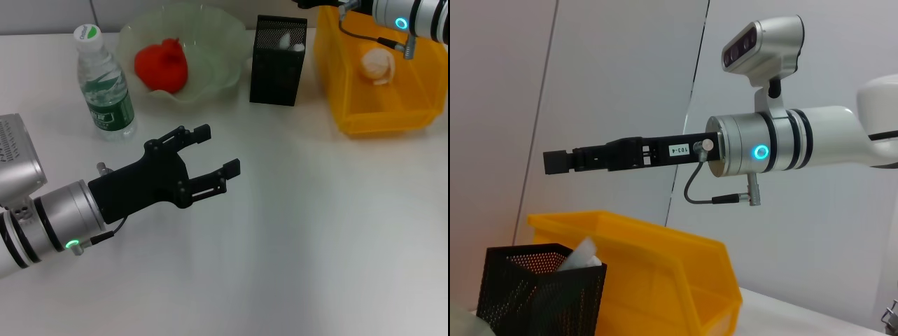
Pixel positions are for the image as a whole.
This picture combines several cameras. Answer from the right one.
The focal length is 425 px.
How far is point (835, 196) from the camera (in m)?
0.759
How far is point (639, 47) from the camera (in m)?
0.675
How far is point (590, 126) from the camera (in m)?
0.605
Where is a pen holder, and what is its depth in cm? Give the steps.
Location: (541, 297)
Endpoints: (480, 289), (602, 289)
Size in pixels = 602 - 480 = 122 px
Physical size ≈ 9.8 cm
Distance = focal length × physical size / size in pixels = 425 × 9.8 / 122 = 34.1 cm
